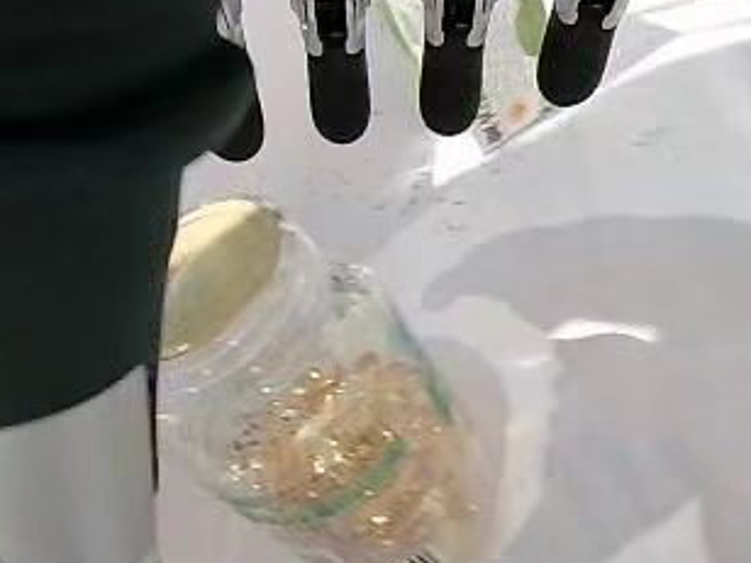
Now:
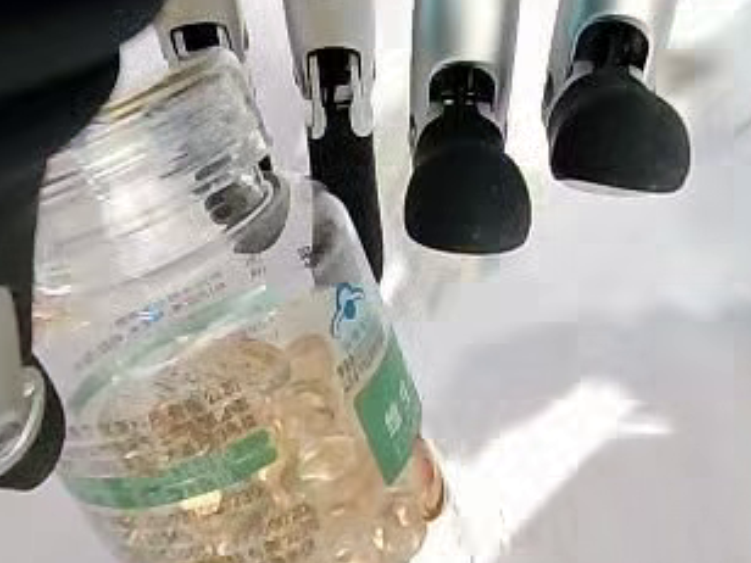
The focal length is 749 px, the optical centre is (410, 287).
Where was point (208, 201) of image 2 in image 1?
moved
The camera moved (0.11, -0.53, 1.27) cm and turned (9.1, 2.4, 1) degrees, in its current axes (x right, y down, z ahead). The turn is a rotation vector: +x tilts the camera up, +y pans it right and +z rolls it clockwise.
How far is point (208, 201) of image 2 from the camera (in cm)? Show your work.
Same point in image 1: it moved, so can't triangulate
Estimated depth ≈ 8.1 cm
